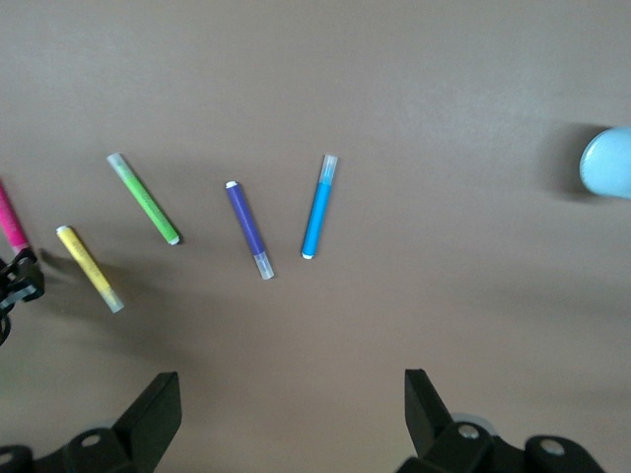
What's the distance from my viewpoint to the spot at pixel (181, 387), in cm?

55.6 cm.

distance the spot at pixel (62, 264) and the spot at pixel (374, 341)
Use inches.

17.3 in.

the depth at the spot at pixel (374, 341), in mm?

525 mm.

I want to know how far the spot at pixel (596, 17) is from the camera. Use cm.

41.7 cm.

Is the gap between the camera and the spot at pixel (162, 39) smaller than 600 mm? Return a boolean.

True

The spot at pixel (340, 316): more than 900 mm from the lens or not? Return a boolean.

False

